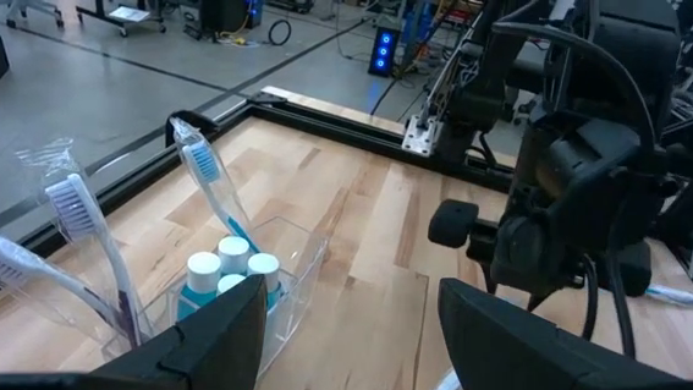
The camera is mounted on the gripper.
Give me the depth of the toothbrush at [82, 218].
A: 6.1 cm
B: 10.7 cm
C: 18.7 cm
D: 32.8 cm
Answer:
C: 18.7 cm
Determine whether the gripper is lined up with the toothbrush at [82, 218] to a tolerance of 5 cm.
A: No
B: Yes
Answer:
A: No
